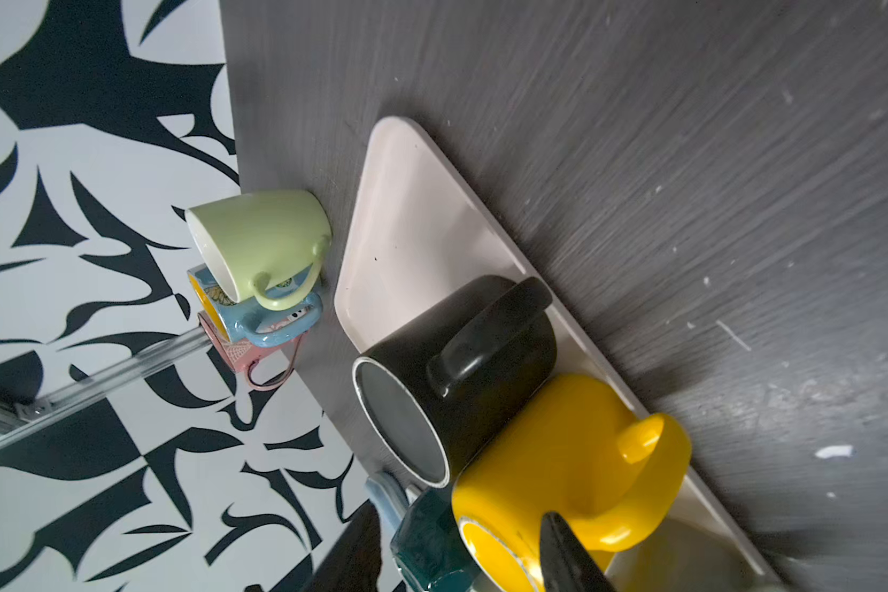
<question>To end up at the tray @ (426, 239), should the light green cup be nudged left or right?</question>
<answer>right</answer>
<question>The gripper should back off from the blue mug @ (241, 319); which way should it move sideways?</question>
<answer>right</answer>
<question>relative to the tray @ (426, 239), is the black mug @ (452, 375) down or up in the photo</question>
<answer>down</answer>
